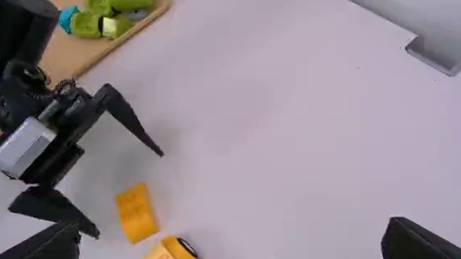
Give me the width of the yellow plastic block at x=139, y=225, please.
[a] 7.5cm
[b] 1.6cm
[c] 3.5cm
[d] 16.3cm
[c] 3.5cm
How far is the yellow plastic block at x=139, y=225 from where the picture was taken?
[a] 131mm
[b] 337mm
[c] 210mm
[b] 337mm
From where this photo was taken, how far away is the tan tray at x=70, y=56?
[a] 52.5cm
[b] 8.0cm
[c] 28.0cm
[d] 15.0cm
[a] 52.5cm
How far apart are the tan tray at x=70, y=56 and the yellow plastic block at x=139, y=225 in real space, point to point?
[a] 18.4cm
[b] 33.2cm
[b] 33.2cm
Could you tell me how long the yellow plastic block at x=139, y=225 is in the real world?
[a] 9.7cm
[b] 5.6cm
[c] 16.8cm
[b] 5.6cm
